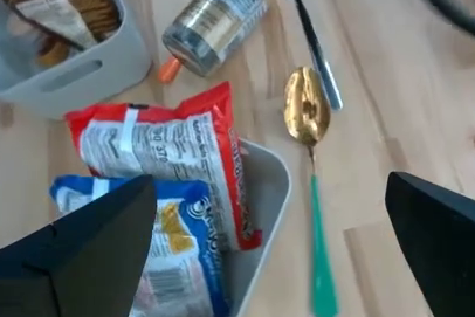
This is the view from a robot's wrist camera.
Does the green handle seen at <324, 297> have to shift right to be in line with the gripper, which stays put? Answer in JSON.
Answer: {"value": false}
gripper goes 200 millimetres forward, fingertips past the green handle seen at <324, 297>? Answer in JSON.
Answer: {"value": true}
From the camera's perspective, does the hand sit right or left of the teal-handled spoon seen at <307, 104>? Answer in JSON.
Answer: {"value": "left"}
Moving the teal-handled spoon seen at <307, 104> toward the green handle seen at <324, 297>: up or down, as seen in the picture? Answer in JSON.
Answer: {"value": "down"}
